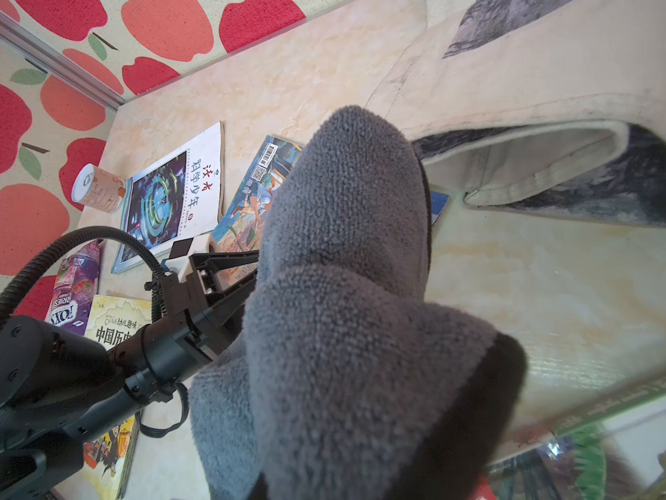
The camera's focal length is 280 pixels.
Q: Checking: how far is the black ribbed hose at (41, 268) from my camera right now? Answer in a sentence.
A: The depth is 0.160m.
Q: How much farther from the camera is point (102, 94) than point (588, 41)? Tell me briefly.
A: 0.485m.
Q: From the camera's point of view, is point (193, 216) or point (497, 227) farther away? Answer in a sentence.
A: Point (193, 216) lies farther out.
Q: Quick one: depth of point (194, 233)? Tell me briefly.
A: 0.404m or so.
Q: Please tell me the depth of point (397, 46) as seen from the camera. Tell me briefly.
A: Close to 0.344m.
